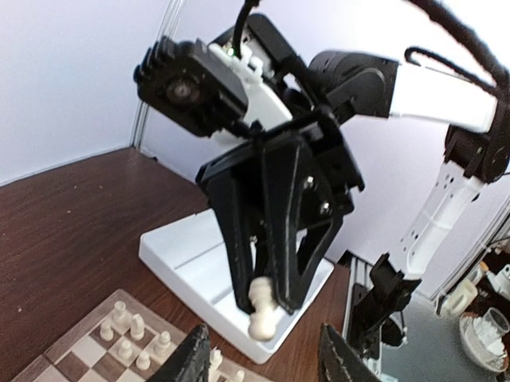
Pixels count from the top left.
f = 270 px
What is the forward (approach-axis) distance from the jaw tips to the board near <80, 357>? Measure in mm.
56 millimetres
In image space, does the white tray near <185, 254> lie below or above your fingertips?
Above
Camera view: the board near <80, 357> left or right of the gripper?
Left
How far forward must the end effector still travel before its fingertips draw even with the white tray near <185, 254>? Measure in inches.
12.3 inches
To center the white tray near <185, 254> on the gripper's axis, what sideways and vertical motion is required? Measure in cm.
14.2 centimetres to the left; 19.2 centimetres down
